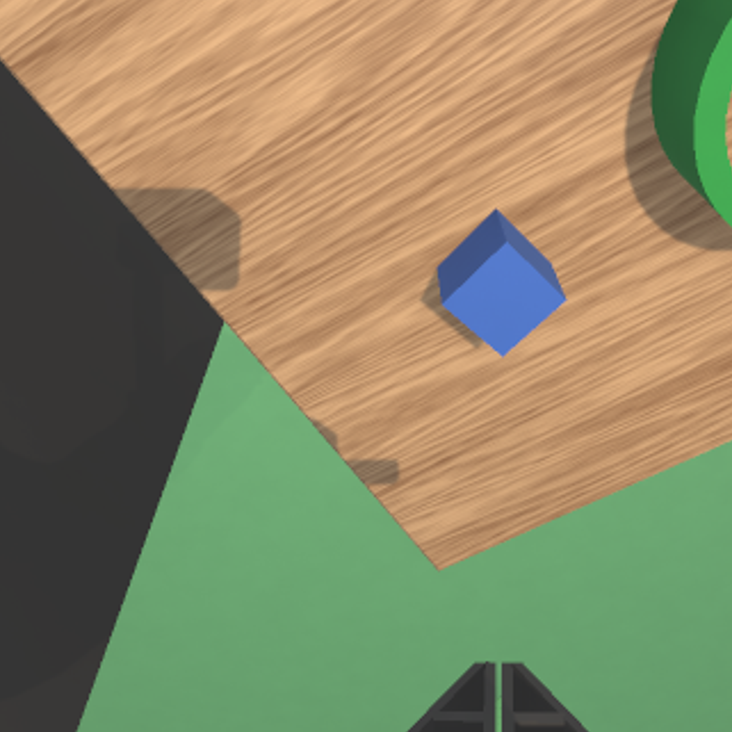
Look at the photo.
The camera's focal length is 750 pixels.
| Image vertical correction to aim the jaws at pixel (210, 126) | up |
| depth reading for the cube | 10.8 inches |
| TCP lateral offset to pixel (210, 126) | left: 4.0 inches |
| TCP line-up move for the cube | left: 0.0 inches and up: 0.1 inches |
